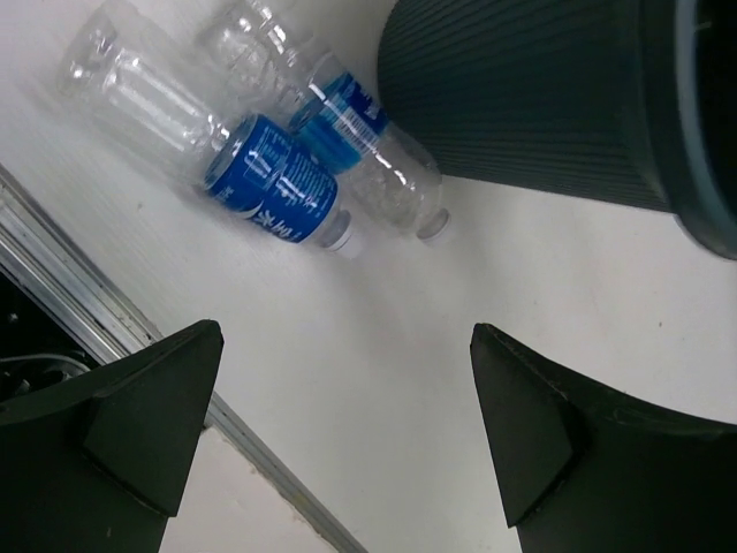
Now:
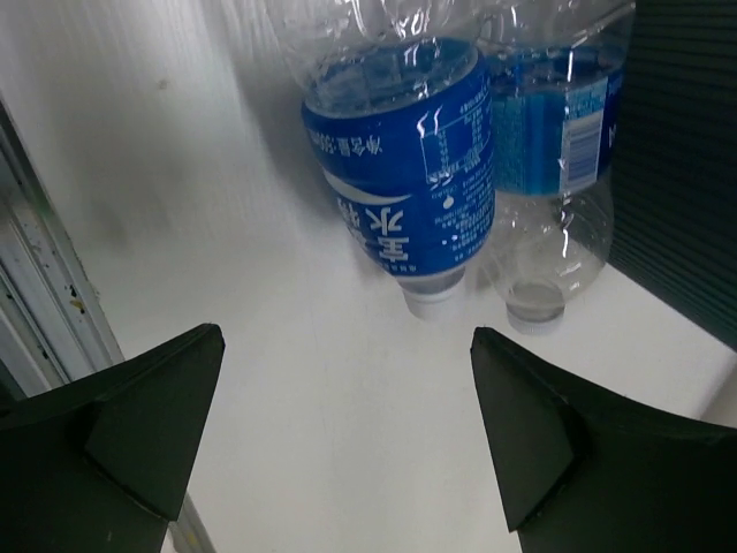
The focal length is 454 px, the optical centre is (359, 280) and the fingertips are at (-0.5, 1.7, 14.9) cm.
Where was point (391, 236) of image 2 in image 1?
[274, 224]
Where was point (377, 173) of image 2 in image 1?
[242, 199]
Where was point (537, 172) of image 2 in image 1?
[342, 154]
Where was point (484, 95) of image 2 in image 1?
[266, 136]
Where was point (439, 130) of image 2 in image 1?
[250, 166]
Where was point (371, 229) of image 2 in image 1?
[263, 226]
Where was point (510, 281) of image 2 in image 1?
[388, 220]
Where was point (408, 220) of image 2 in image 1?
[274, 212]
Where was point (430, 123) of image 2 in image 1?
[244, 165]
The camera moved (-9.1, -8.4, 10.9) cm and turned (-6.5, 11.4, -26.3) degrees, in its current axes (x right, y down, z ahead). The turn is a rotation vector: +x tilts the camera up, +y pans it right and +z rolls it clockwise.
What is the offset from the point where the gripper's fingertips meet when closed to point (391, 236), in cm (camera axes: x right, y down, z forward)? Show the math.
Match in image 1: (274, 224)
Lens distortion: small
Without the rotation = (274, 224) rotated by (6.5, -11.4, 26.3) degrees = (225, 112)
Shift in x = 225 - 391 = -166 px
Pixels from centre = 225 - 359 = -134 px
Depth = (focal length * move right - pixels from centre * move ahead) / shift = (454 * (-9.1) - (-134) * 10.9) / (-166) = (-4131.4 - (-1460.6)) / (-166) = -2670.8 / (-166) = 16.1 cm
Right of the camera = (x - centre x) * depth / focal length = (391 - 359) * 16.1 / 454 = 1.1 cm
Down from the camera = (y - centre y) * depth / focal length = (236 - 280) * 16.1 / 454 = -1.6 cm
Offset = (right, down, depth) - fingertips = (1.1, -1.6, 16.1) - (-0.5, 1.7, 14.9) = (1.6, -3.3, 1.2) cm
Between the fingers? no
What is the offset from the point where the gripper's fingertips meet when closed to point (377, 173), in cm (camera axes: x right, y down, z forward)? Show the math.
Match in image 1: (242, 199)
Lens distortion: small
Without the rotation = (242, 199) rotated by (6.5, -11.4, 26.3) degrees = (204, 69)
Shift in x = 204 - 377 = -173 px
Pixels from centre = 204 - 359 = -155 px
Depth = (focal length * move right - pixels from centre * move ahead) / shift = (454 * (-9.1) - (-155) * 10.9) / (-173) = (-4131.4 - (-1689.5)) / (-173) = -2441.9 / (-173) = 14.1 cm
Right of the camera = (x - centre x) * depth / focal length = (377 - 359) * 14.1 / 454 = 0.6 cm
Down from the camera = (y - centre y) * depth / focal length = (173 - 280) * 14.1 / 454 = -3.3 cm
Offset = (right, down, depth) - fingertips = (0.6, -3.3, 14.1) - (-0.5, 1.7, 14.9) = (1.1, -5.0, -0.8) cm
Between the fingers? no
